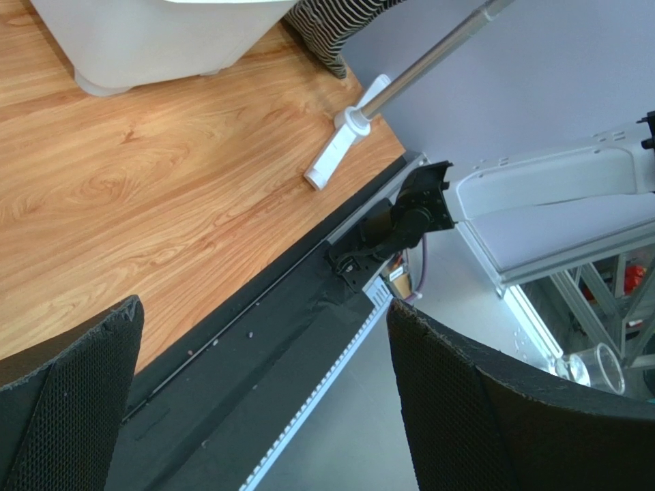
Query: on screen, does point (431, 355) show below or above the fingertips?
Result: below
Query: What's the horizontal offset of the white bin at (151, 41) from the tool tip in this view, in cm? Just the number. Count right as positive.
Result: -10.8
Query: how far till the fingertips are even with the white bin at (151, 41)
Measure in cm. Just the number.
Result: 32.3
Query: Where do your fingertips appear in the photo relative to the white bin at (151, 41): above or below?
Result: below
